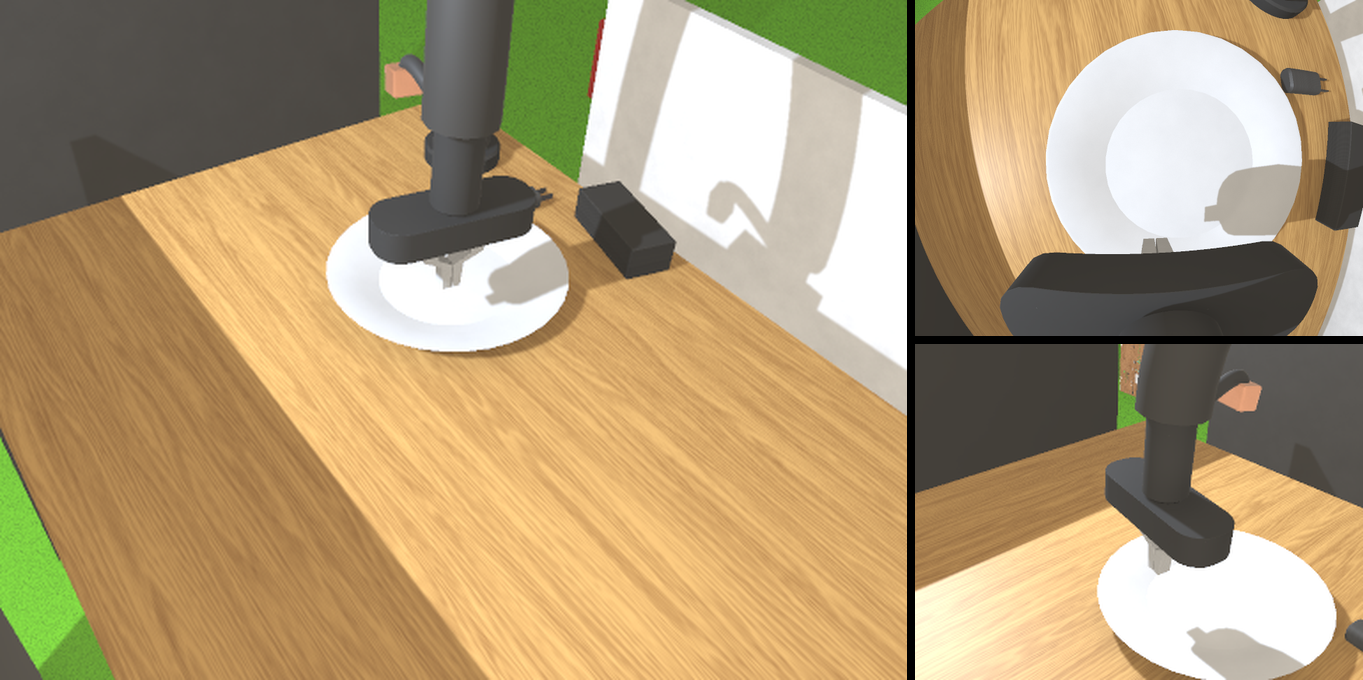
### For this image, determine the depth of the plug at (1302, 81). [mm] Leave out the unit.
160

### please estimate depth for the plate at (1173, 147)
[mm] Leave out the unit.
188

### Please tell me the depth of pixel (925, 52) as seen from the camera. [mm] Leave out the unit.
179

### Looking at this photo, what's the depth of the block at (1342, 177), in mm? Leave out the unit.
161

### From where this photo was taken, how far away is pixel (1078, 110), in mm? Leave out the unit.
175

